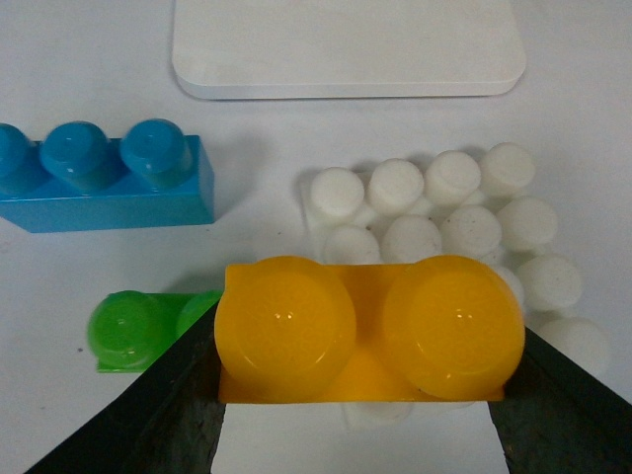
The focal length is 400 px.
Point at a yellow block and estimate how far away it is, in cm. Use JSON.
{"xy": [370, 331], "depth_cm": 8.4}
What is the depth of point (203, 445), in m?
0.079
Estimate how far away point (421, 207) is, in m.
0.219
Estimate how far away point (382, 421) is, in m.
0.182
